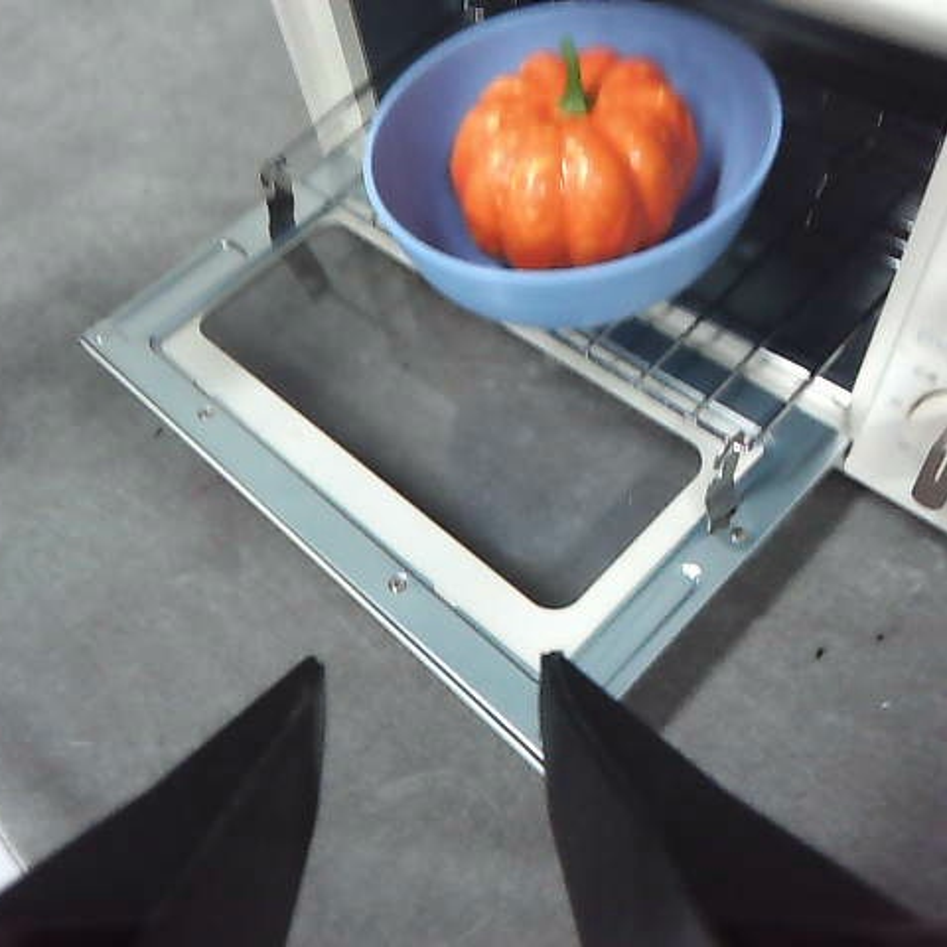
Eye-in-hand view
Input: What move in the plane normal to the approach direction makes the tool tip face the pumpkin at pixel [575, 156] head-on?
Output: 4.6 centimeters to the right, then 6.3 centimeters up
Input: What's the remaining forward stroke to the bowl at pixel [727, 117]?
Output: 21.0 centimeters
Input: Please report the left/right offset of the bowl at pixel [727, 117] from the gripper.
Output: 9.7 centimeters to the right
Input: Estimate how much forward motion is left before the fingertips draw level with the pumpkin at pixel [575, 156].
Output: 19.4 centimeters
